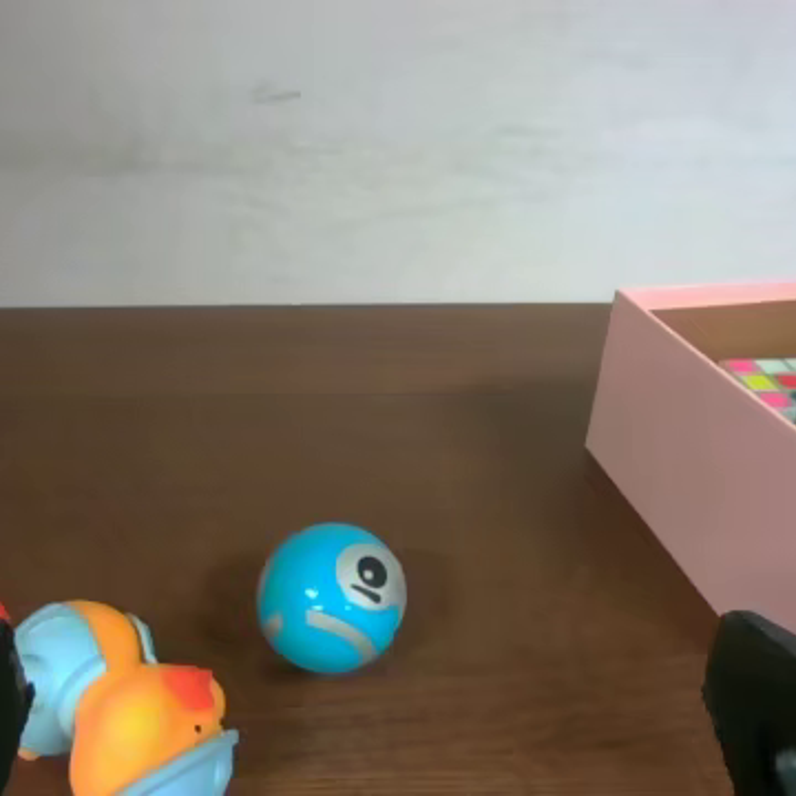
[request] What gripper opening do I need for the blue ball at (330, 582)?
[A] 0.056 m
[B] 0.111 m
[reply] A
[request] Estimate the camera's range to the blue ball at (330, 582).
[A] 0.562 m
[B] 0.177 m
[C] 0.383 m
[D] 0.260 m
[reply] D
